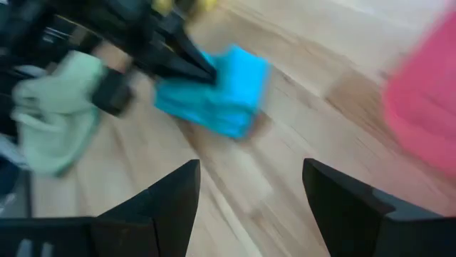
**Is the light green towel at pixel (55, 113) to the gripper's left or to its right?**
Left.

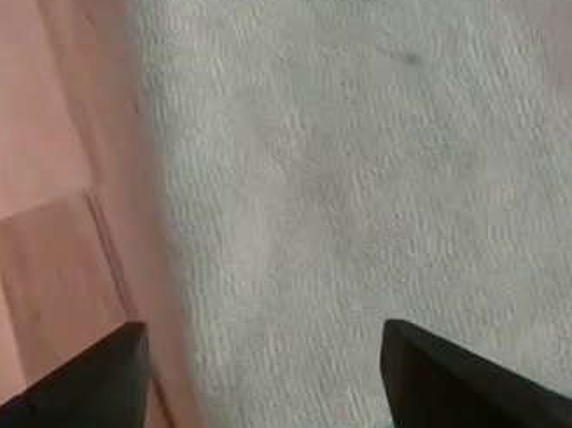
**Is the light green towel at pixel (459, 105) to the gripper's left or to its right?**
Right.

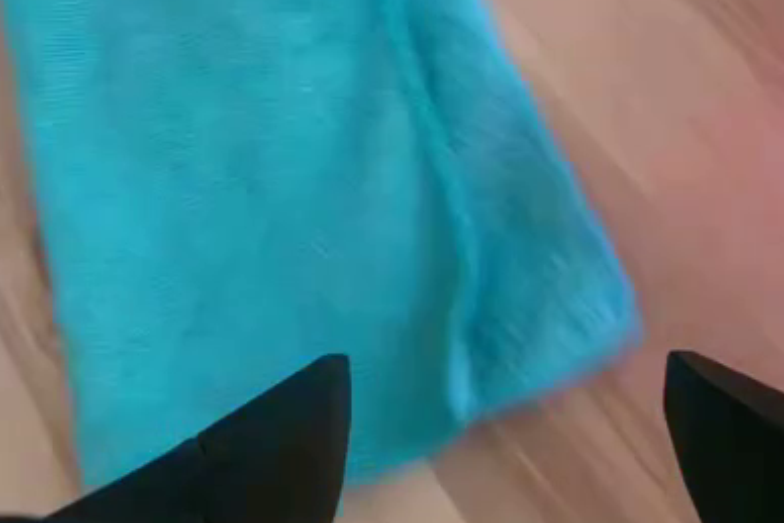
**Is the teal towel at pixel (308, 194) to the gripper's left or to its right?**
Left.

